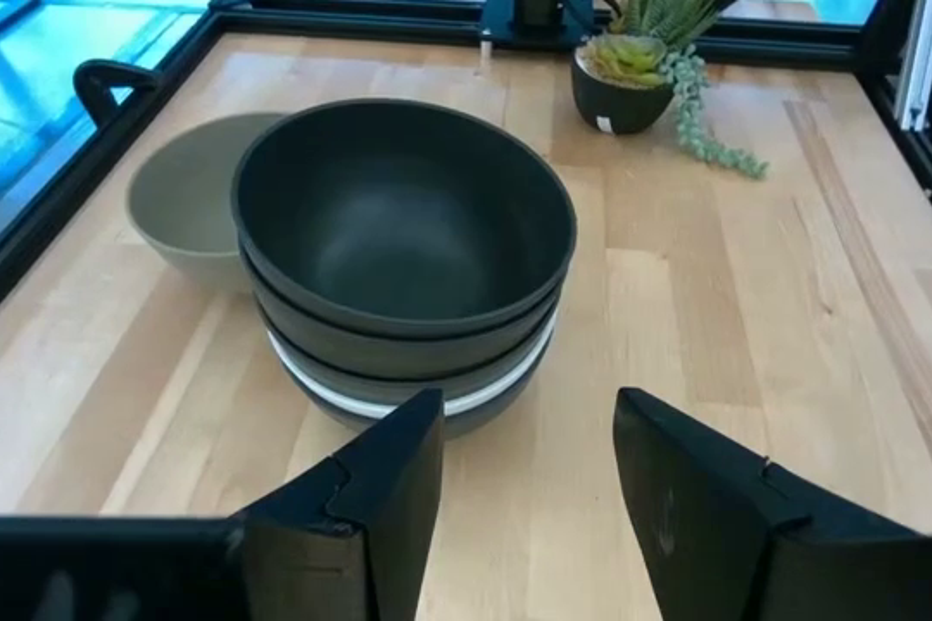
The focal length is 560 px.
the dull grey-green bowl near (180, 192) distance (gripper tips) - 14.7 in
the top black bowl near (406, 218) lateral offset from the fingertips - 2.0 in left
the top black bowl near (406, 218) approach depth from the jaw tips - 8.3 in
